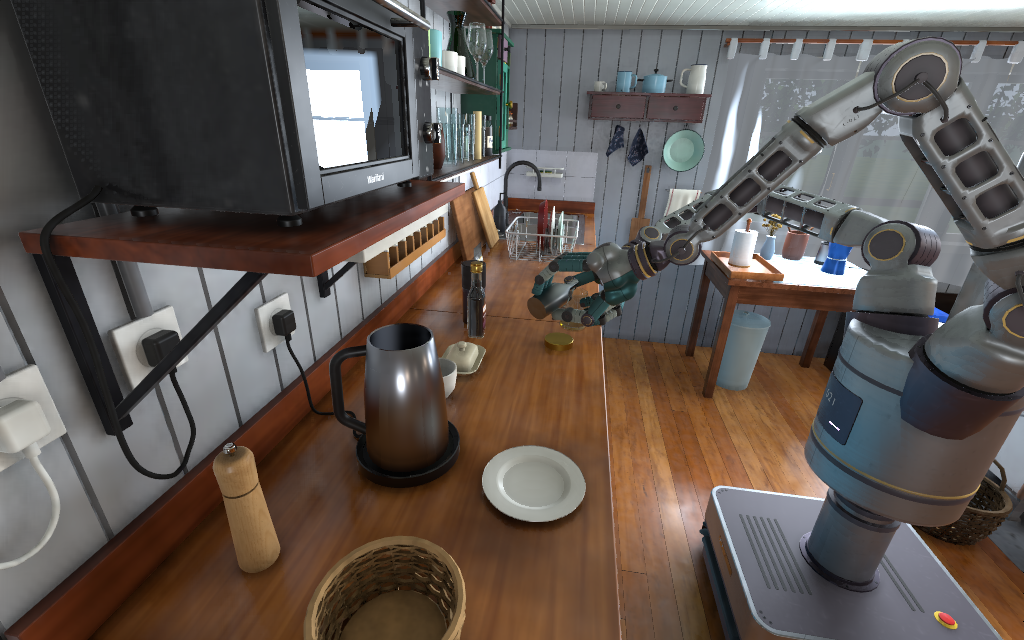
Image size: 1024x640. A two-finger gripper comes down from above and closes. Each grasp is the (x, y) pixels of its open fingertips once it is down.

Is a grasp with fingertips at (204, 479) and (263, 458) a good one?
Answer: Yes

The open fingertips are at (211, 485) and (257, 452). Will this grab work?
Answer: Yes

